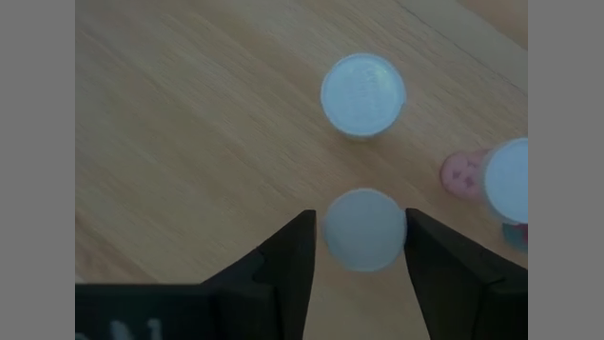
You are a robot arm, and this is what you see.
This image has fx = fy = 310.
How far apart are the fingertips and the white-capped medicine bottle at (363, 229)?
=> approx. 1.4 centimeters
